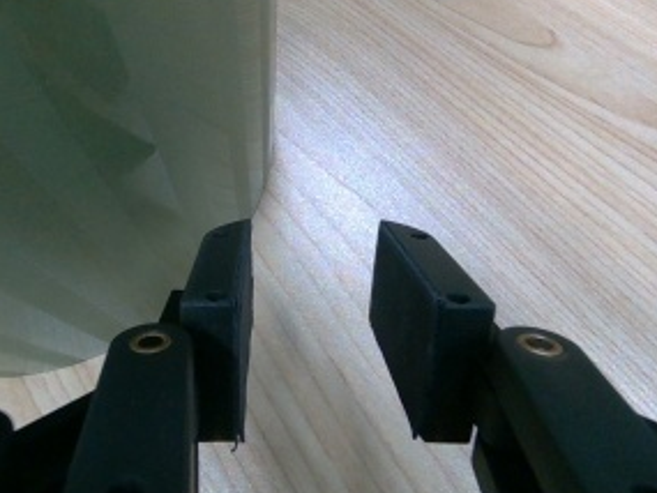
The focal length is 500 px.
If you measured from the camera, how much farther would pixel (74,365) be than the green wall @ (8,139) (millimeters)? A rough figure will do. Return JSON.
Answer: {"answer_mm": 72}
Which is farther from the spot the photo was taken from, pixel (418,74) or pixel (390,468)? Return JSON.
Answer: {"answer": "pixel (418,74)"}
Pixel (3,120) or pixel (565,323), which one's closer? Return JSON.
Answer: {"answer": "pixel (3,120)"}
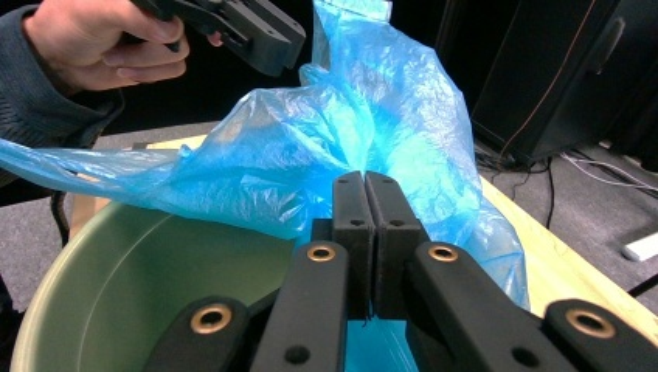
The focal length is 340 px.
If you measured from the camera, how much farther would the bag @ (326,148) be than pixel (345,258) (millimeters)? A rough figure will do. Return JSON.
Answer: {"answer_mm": 67}
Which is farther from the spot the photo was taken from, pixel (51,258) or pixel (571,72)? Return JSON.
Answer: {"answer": "pixel (571,72)"}
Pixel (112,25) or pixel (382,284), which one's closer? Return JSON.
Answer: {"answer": "pixel (382,284)"}
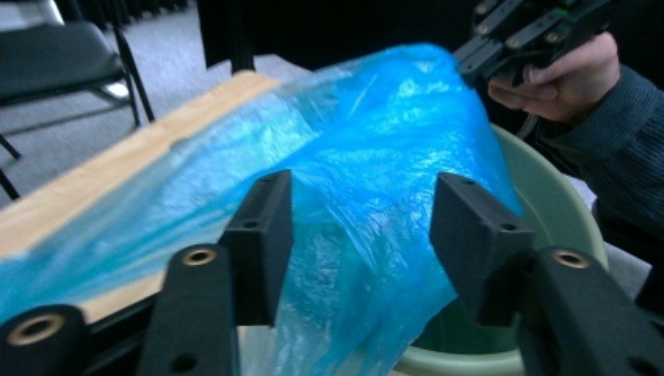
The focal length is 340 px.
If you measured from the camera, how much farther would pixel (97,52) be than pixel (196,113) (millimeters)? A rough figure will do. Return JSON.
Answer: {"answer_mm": 420}
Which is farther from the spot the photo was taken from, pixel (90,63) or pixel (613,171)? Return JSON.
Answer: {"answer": "pixel (90,63)"}
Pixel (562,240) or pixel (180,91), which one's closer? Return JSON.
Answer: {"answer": "pixel (562,240)"}
